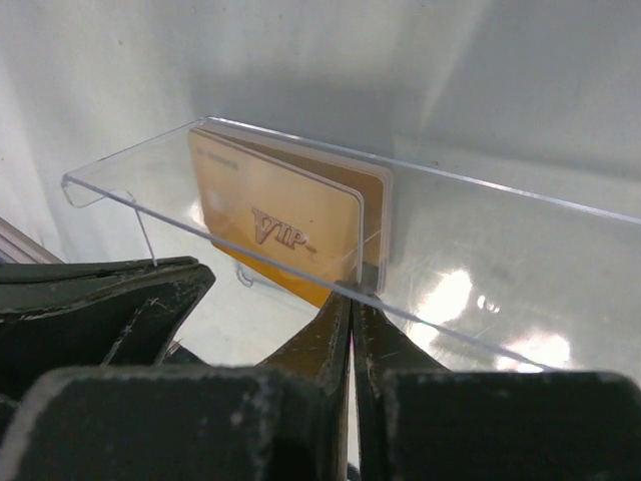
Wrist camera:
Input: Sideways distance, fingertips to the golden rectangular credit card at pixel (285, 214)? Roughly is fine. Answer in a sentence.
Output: The left/right gap between the gripper fingers and the golden rectangular credit card at pixel (285, 214) measures 1 in left.
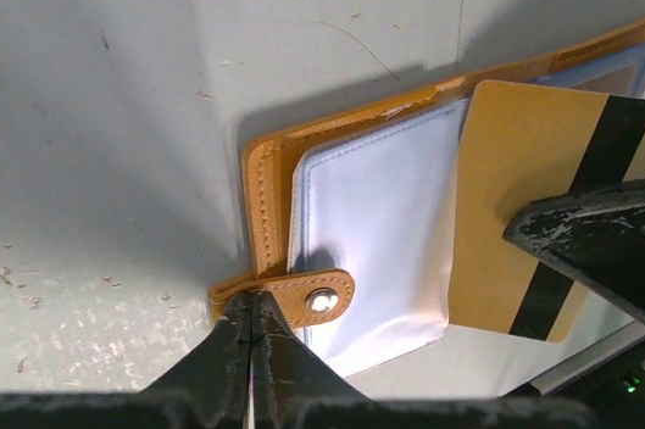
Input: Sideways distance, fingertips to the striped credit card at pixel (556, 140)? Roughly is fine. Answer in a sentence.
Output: The left/right gap between the gripper fingers and the striped credit card at pixel (556, 140) measures 3 in right.
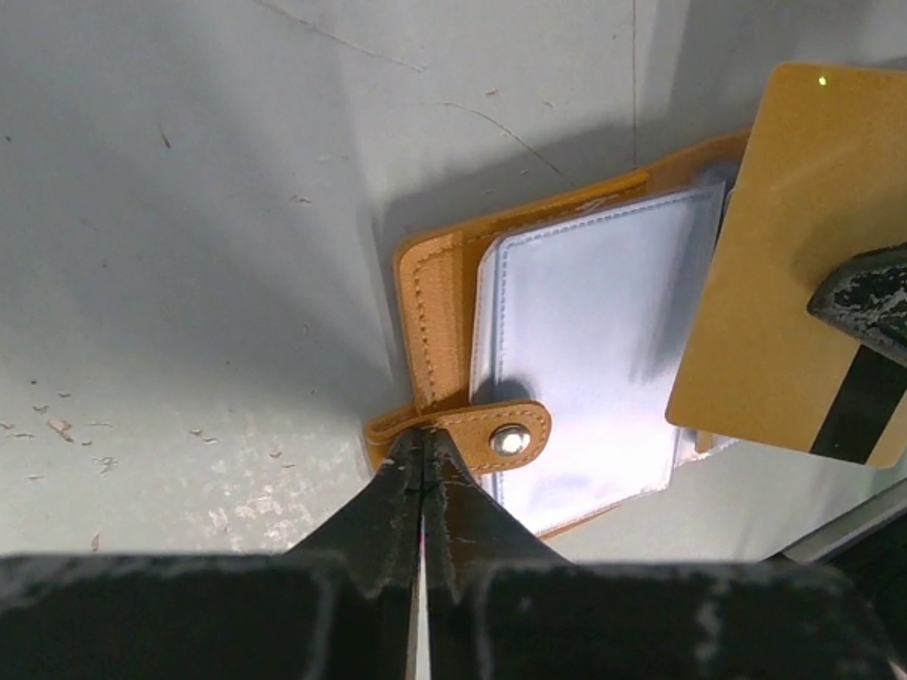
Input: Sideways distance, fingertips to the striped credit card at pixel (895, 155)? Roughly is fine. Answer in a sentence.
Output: The left/right gap between the gripper fingers and the striped credit card at pixel (895, 155) measures 4 in right.
